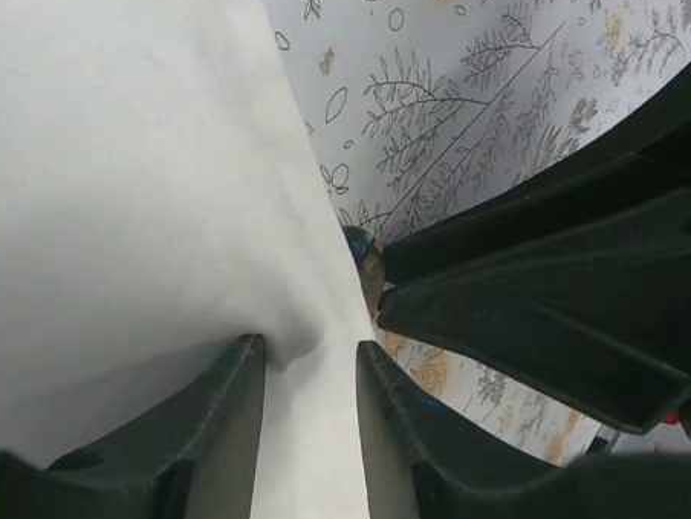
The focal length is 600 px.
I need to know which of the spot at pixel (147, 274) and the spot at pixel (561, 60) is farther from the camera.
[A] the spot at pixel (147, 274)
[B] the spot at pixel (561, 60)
B
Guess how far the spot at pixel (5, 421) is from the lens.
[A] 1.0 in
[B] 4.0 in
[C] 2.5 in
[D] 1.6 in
B
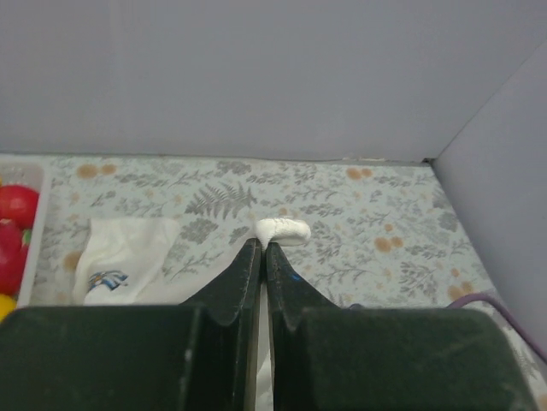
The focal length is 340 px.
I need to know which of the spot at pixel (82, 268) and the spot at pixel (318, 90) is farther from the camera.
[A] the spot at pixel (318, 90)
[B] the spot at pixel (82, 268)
A
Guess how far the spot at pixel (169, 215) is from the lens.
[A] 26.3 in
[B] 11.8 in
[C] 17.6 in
A
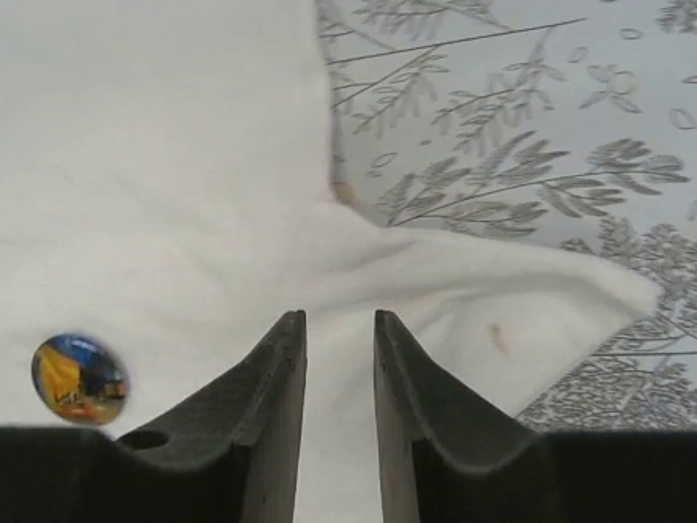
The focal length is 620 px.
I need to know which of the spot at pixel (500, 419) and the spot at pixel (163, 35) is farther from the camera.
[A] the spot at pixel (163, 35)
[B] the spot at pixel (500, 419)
A
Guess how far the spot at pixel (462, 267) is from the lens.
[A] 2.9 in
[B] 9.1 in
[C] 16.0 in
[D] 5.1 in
B
